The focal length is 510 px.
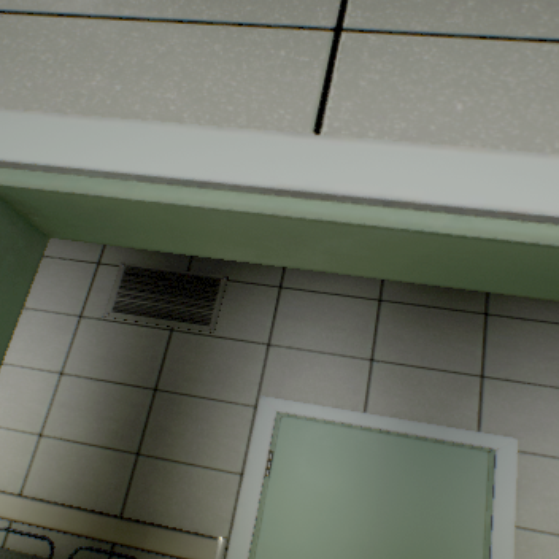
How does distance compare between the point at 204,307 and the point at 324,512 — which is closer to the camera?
the point at 324,512

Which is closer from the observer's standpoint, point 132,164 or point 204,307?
point 132,164

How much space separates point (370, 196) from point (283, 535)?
3329 mm

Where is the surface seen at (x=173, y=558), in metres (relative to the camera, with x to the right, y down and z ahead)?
(-0.73, 1.95, 3.54)

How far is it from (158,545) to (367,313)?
7.38 ft

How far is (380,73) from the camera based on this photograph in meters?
0.82

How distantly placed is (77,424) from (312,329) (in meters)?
1.97

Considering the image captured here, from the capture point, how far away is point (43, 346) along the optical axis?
4305 millimetres

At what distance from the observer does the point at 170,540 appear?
354 centimetres

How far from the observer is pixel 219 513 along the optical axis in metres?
3.60

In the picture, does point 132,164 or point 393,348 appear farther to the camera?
point 393,348

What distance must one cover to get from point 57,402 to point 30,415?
0.23 m

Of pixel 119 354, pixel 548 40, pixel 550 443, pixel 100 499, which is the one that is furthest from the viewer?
pixel 119 354

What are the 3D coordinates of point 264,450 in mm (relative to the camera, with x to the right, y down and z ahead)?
(-101, 1248, 3682)

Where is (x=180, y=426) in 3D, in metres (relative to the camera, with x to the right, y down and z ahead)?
(-0.74, 1.12, 3.88)

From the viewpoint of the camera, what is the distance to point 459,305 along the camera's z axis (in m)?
3.88

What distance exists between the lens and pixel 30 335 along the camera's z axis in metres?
4.36

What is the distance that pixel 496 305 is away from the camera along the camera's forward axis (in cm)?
384

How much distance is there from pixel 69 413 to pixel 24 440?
0.39 metres

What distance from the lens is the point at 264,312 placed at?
13.5ft

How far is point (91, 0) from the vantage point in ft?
3.21

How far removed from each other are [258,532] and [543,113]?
346 cm

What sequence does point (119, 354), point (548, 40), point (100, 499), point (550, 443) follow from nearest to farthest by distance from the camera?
point (548, 40) < point (550, 443) < point (100, 499) < point (119, 354)
